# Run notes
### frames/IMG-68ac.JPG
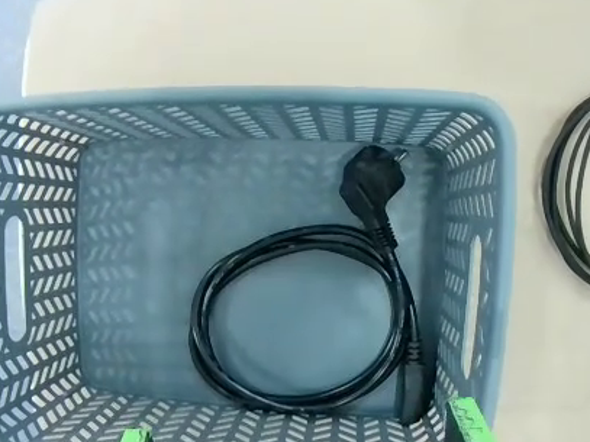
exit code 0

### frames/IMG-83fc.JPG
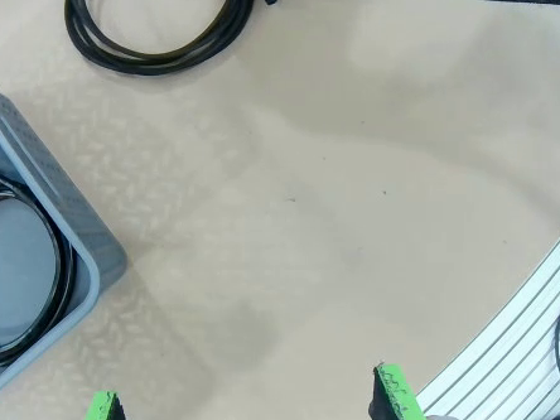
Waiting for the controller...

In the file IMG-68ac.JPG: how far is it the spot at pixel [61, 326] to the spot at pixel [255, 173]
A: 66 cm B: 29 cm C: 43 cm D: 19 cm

D

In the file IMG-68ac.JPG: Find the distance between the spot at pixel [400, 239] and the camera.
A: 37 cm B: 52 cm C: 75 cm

A

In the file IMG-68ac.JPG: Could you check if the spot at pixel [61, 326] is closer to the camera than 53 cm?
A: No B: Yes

B

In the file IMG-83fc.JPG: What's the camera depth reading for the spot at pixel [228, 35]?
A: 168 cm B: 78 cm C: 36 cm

C

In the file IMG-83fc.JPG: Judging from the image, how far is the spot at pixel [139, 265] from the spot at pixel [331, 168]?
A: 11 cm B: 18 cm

B

